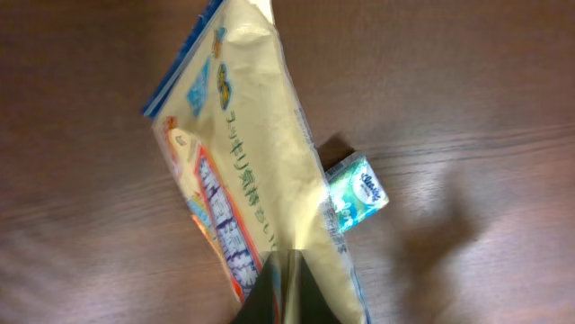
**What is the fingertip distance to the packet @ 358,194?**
Approx. 18.0 cm

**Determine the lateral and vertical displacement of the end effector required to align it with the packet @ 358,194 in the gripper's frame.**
Right: 6.3 cm and down: 7.0 cm

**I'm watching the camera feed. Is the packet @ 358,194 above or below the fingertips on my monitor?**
Above

